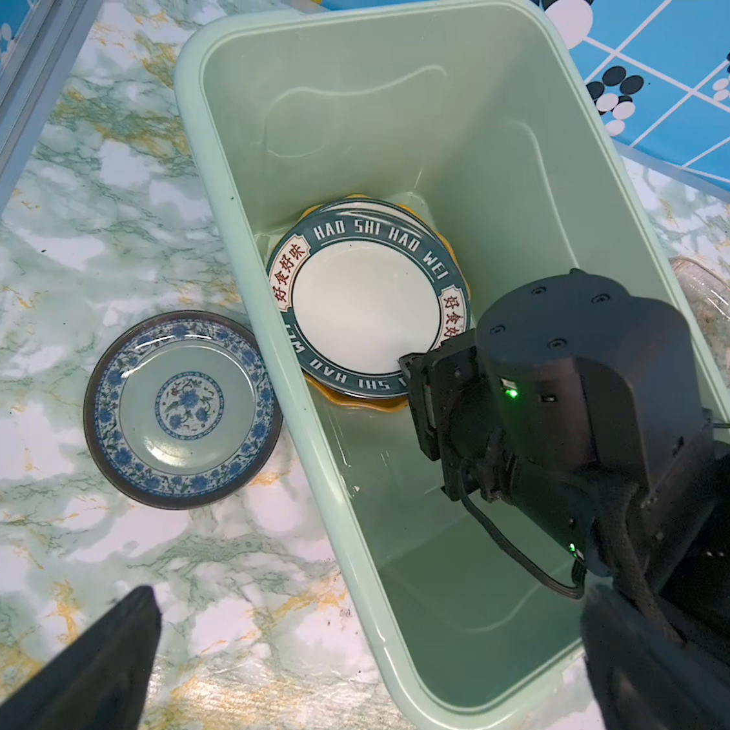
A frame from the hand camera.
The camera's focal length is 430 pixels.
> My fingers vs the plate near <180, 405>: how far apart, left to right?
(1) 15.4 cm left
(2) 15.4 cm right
(1) 15.4 cm left
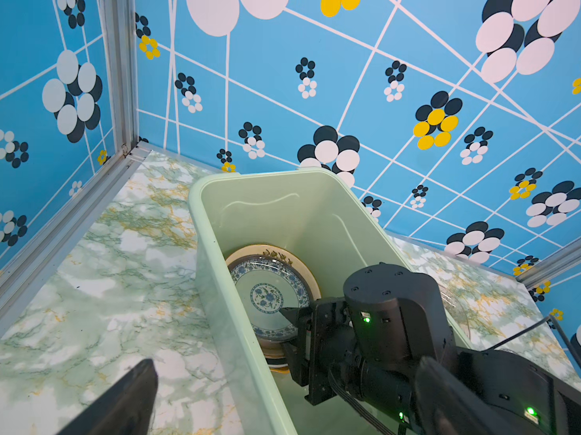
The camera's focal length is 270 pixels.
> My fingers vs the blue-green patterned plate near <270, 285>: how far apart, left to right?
1.8 cm left.
